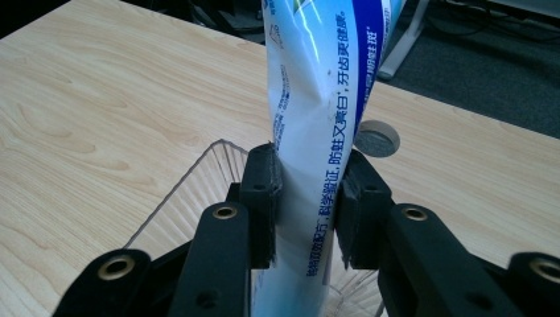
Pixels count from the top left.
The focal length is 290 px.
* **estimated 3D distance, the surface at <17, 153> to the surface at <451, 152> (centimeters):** 45.2
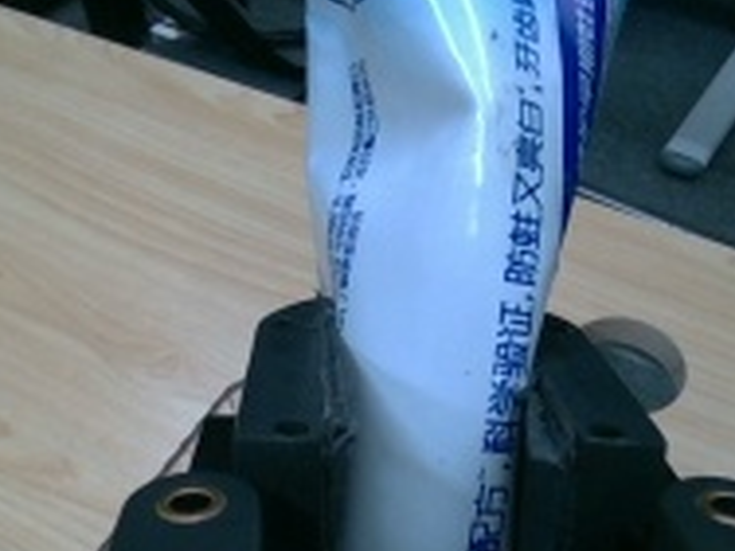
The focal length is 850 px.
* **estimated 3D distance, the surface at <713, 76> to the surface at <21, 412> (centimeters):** 142.2
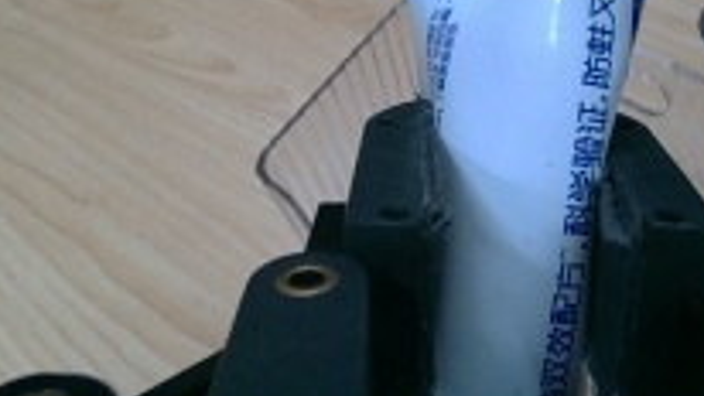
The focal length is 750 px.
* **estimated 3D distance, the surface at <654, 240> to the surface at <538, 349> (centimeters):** 2.1
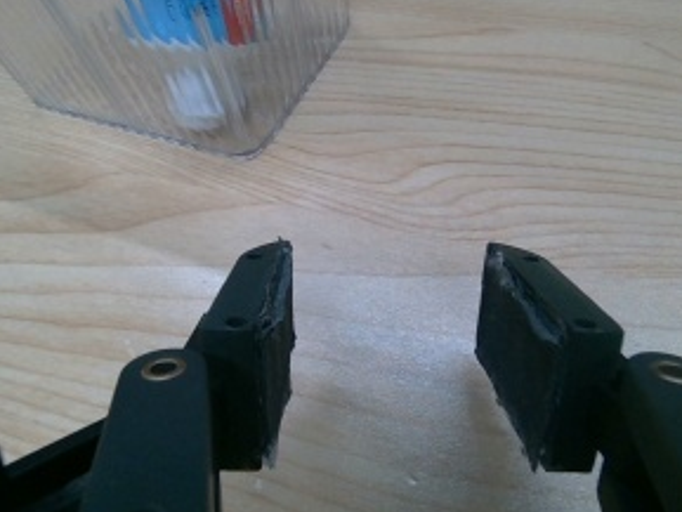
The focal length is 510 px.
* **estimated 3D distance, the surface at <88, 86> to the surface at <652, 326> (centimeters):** 17.6
